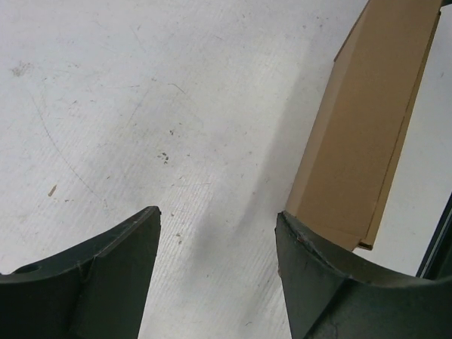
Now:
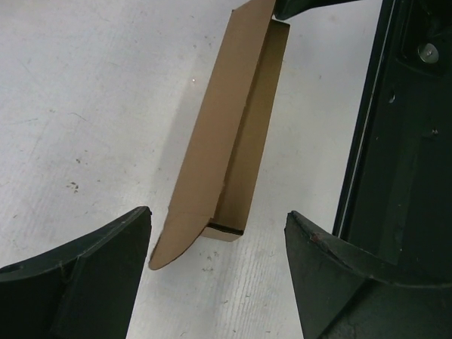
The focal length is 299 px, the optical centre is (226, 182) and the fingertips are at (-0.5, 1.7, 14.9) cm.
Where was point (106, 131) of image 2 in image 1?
[202, 107]
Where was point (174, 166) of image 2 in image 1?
[265, 152]
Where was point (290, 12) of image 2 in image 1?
[446, 2]
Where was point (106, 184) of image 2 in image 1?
[195, 160]
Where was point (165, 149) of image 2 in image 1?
[258, 134]
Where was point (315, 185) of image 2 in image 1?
[415, 196]
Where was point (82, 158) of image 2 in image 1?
[175, 130]
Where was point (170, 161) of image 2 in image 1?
[262, 147]
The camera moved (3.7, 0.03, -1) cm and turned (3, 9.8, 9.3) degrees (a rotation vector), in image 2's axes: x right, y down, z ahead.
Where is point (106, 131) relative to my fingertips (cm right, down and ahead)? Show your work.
In image 1: (202, 107)
Lens distortion: small
With the camera's turn undone = (202, 107) rotated by (-3, -9.8, -9.3) degrees = (139, 130)
Disparity in x = 139 - 106 = 33 px
Pixels from centre = 139 - 226 = -87 px
Depth = (focal length · move right - pixels from centre · move ahead) / disparity = (299 · 3.7 - (-87) · (-1)) / 33 = (1106.3 - 87) / 33 = 1019.3 / 33 = 30.9 cm
Right of the camera = (x - centre x) · depth / focal length = (106 - 226) · 30.9 / 299 = -12.4 cm
Down from the camera = (y - centre y) · depth / focal length = (131 - 182) · 30.9 / 299 = -5.3 cm
From the fingertips = (right, down, depth) - fingertips = (-12.4, -5.3, 30.9) - (-0.5, 1.7, 14.9) = (-11.9, -7.0, 16.0) cm
If I closed now, would that point be between the fingertips? no
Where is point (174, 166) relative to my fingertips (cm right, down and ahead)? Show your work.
In image 1: (265, 152)
Lens distortion: small
With the camera's turn undone = (265, 152) rotated by (-3, -9.8, -9.3) degrees = (210, 166)
Disparity in x = 210 - 174 = 36 px
Pixels from centre = 210 - 226 = -16 px
Depth = (focal length · move right - pixels from centre · move ahead) / disparity = (299 · 3.7 - (-16) · (-1)) / 36 = (1106.3 - 16) / 36 = 1090.3 / 36 = 30.3 cm
Right of the camera = (x - centre x) · depth / focal length = (174 - 226) · 30.3 / 299 = -5.3 cm
Down from the camera = (y - centre y) · depth / focal length = (166 - 182) · 30.3 / 299 = -1.6 cm
From the fingertips = (right, down, depth) - fingertips = (-5.3, -1.6, 30.3) - (-0.5, 1.7, 14.9) = (-4.8, -3.3, 15.4) cm
If I closed now, would that point be between the fingertips? no
